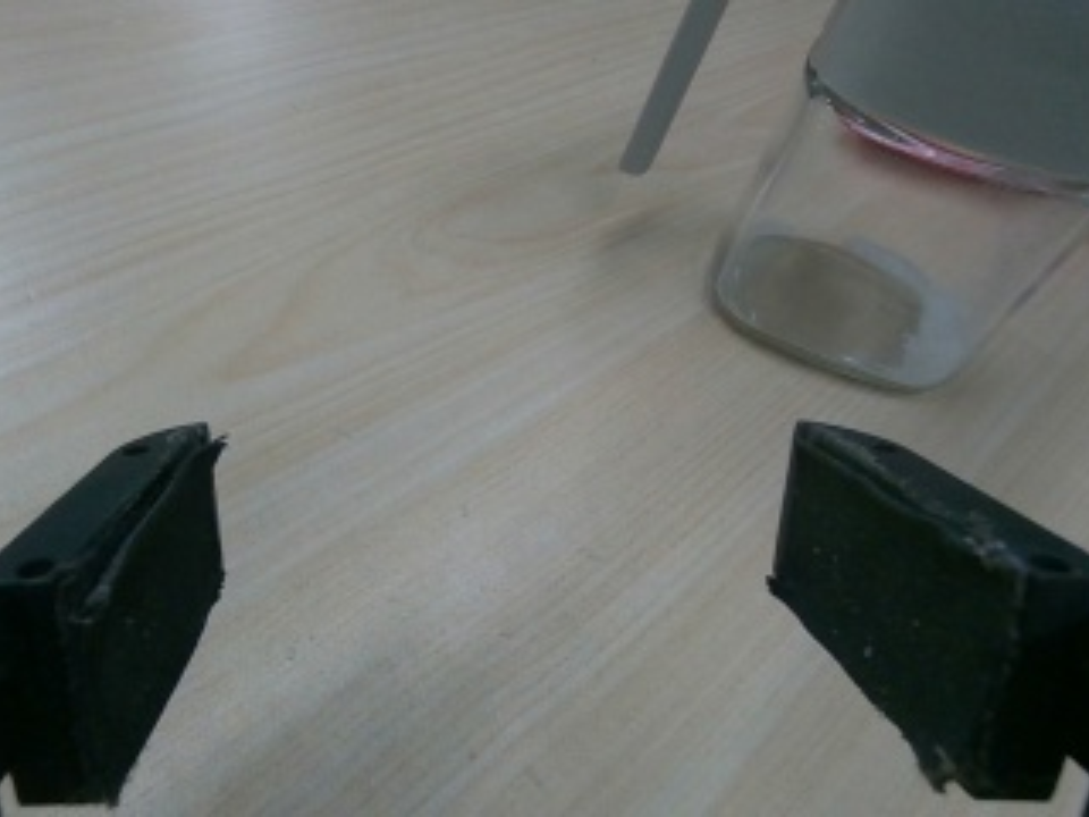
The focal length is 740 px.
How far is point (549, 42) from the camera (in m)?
0.35
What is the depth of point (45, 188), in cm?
22.3
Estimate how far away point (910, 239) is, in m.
0.18
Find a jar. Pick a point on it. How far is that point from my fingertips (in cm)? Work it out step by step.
Where the fingertips would meet: pixel (505, 457), depth ≈ 11.4 cm
Jar: pixel (913, 188), depth ≈ 17.5 cm
Ahead = object depth − fingertip depth = 17.5 − 11.4 = 6.1 cm
Right of the fingertips ≈ 10.3 cm
Down from the fingertips ≈ -6.0 cm
Total distance = √(ahead² + right² + down²) = √(6.1² + 10.3² + (-6.0)²) = 13.4 cm
